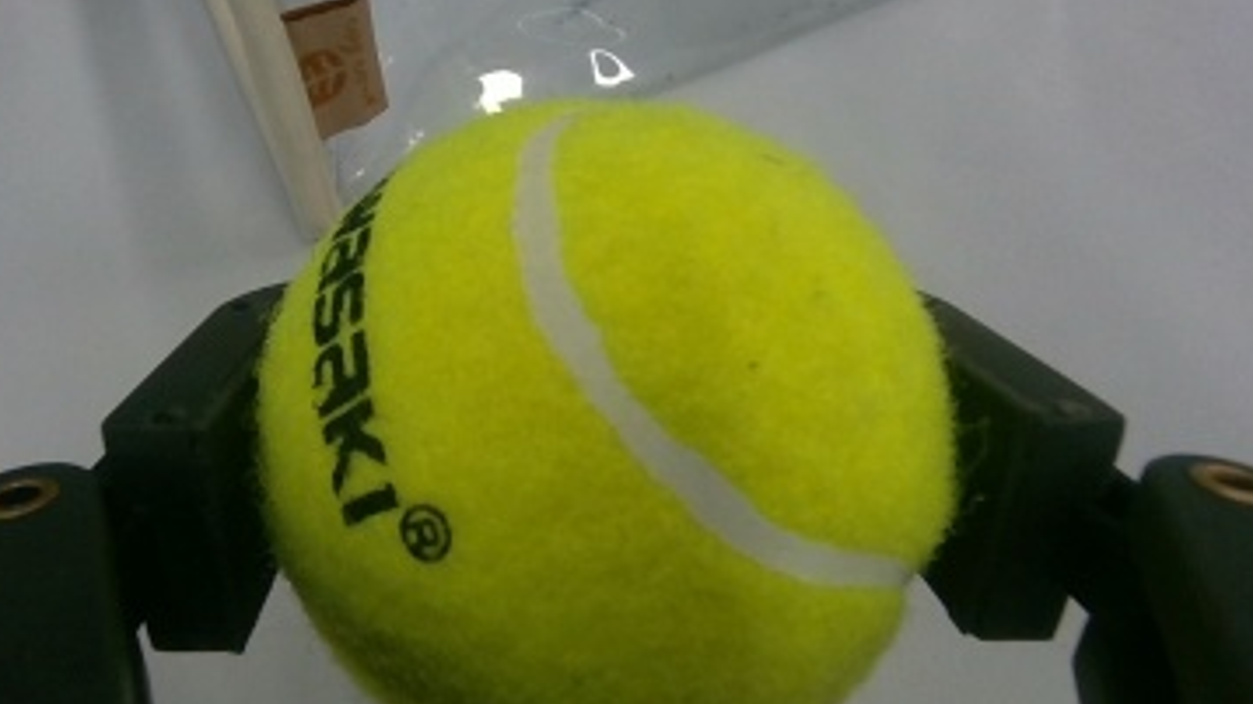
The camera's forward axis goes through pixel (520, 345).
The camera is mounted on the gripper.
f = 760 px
Q: Give me the signed offset of the ball from the camera along each of the axes x right, y down, z forward, in cm.
A: (0.6, 0.7, 5.9)
Q: What is the position of the orange label expressed in the camera frame? Axes: x right, y down, z forward. Answer in cm.
A: (-3.5, -5.5, 14.9)
